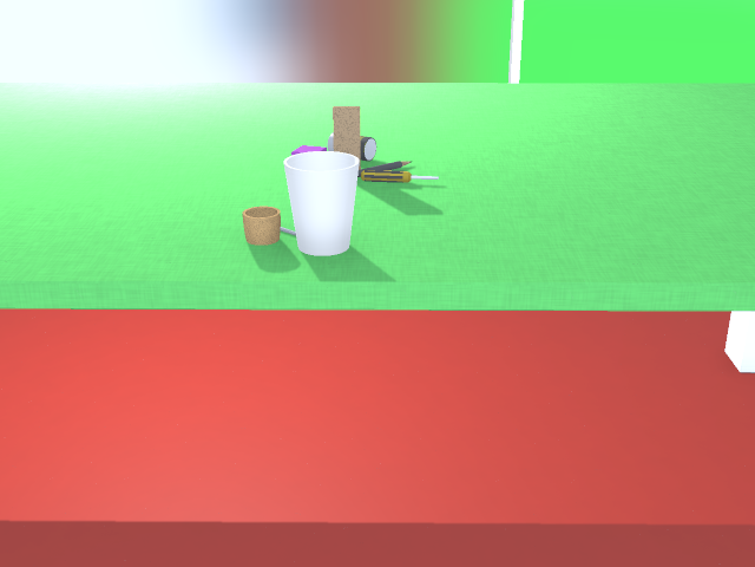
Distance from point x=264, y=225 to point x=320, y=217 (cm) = 7.2
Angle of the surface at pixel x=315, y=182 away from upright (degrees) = 7
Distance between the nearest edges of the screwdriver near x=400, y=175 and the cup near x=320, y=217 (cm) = 20.0
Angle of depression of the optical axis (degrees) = 23
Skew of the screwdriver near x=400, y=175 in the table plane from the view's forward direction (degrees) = 82
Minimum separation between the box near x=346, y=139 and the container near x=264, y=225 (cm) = 23.9
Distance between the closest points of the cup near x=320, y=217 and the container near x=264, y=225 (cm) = 1.9
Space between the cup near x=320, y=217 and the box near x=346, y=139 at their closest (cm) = 23.4
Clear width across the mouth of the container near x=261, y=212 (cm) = 3.4
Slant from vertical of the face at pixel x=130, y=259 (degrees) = 90
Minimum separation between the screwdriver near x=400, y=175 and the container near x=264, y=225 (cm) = 21.1
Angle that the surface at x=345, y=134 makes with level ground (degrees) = 90
